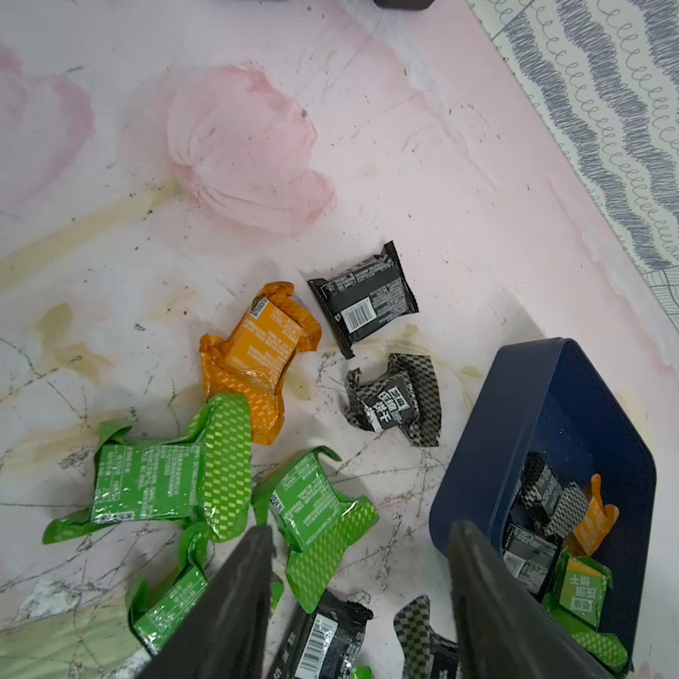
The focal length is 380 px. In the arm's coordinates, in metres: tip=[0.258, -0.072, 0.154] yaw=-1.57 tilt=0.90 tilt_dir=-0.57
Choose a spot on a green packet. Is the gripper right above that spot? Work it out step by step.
Green packet: at (326, 521)
Spot straight below the gripper: (222, 489)
Offset right in the picture ≈ 0.058 m
Offset up in the picture ≈ -0.019 m
Picture right, in the arm's axes = (cos(yaw), sin(yaw)) = (cos(-1.57), sin(-1.57)) = (0.001, -1.000)
Picture up, in the arm's axes = (-sin(yaw), cos(yaw)) = (1.000, 0.001)
Move = offset right × picture right + offset up × picture up = 0.058 × (0.001, -1.000) + (-0.019) × (1.000, 0.001) = (-0.019, -0.058) m
New position = tip + move = (0.258, -0.072) + (-0.019, -0.058) = (0.239, -0.130) m
Distance to move = √((-0.019)² + (-0.058)²) = 0.061 m
Lined up (within 0.02 m)? 0.061 ≥ 0.02, so no
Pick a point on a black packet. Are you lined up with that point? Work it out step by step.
Black packet: at (367, 295)
Spot straight below the gripper: (222, 489)
Offset right in the picture ≈ 0.085 m
Offset up in the picture ≈ 0.112 m
Picture right, in the arm's axes = (cos(yaw), sin(yaw)) = (cos(-1.57), sin(-1.57)) = (0.001, -1.000)
Picture up, in the arm's axes = (-sin(yaw), cos(yaw)) = (1.000, 0.001)
Move = offset right × picture right + offset up × picture up = 0.085 × (0.001, -1.000) + 0.112 × (1.000, 0.001) = (0.112, -0.085) m
New position = tip + move = (0.258, -0.072) + (0.112, -0.085) = (0.370, -0.157) m
Distance to move = √(0.112² + (-0.085)²) = 0.141 m
Lined up (within 0.02 m)? 0.141 ≥ 0.02, so no
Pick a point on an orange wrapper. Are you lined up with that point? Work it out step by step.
Orange wrapper: at (246, 361)
Spot straight below the gripper: (222, 489)
Offset right in the picture ≈ 0.005 m
Offset up in the picture ≈ 0.061 m
Picture right, in the arm's axes = (cos(yaw), sin(yaw)) = (cos(-1.57), sin(-1.57)) = (0.001, -1.000)
Picture up, in the arm's axes = (-sin(yaw), cos(yaw)) = (1.000, 0.001)
Move = offset right × picture right + offset up × picture up = 0.005 × (0.001, -1.000) + 0.061 × (1.000, 0.001) = (0.061, -0.005) m
New position = tip + move = (0.258, -0.072) + (0.061, -0.005) = (0.319, -0.077) m
Distance to move = √(0.061² + (-0.005)²) = 0.061 m
Lined up (within 0.02 m)? 0.061 ≥ 0.02, so no
